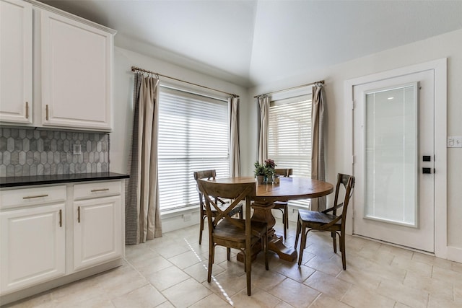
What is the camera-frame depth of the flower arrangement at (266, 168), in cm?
258.8
